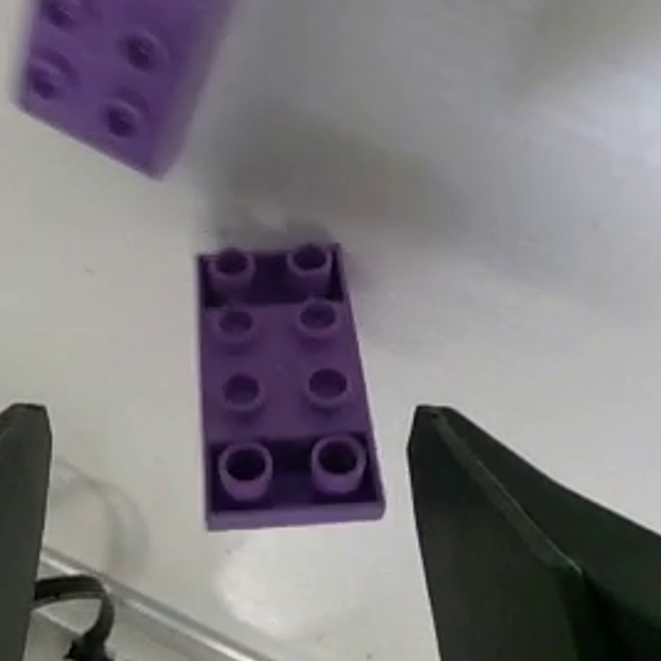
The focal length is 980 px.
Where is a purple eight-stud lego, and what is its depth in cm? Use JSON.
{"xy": [285, 414], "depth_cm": 17.7}
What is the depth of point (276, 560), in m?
0.296
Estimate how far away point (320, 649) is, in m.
0.322
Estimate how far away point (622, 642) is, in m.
0.069
